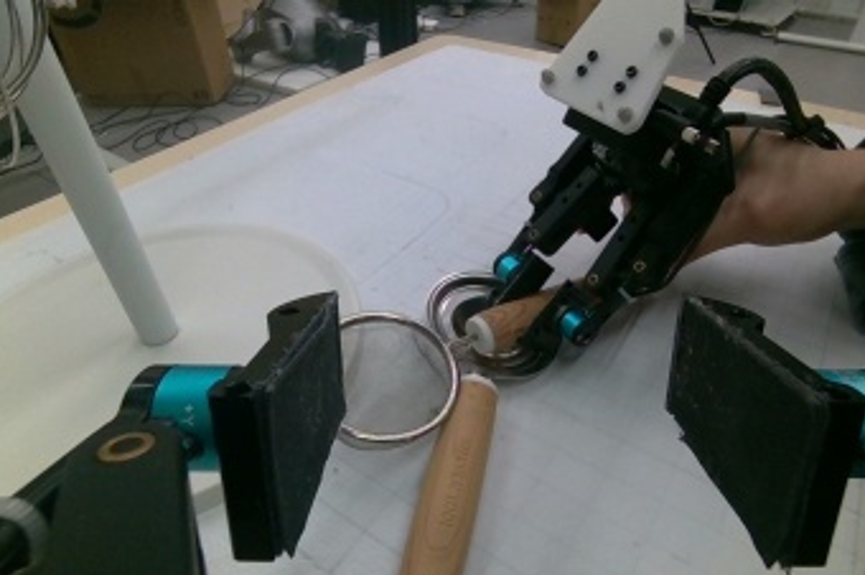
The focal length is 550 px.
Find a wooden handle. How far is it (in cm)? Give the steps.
Position in the image: (443, 522)
Endpoints: (424, 490), (476, 502)
Size in pixels = sqrt((476 - 424)^2 + (502 - 490)^2) = 53 px
Real size: about 2.1 cm
Depth = focal length * real size / size in pixels = 550 * 2.1 / 53 = 21.8 cm
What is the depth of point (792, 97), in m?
0.244
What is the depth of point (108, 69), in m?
2.075
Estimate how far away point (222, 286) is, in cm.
31.4
